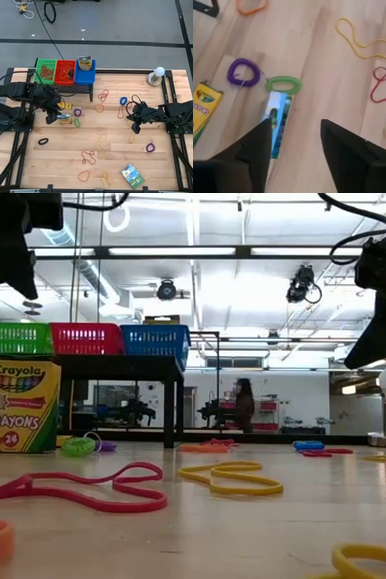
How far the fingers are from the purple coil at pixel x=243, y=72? 0.20 m.
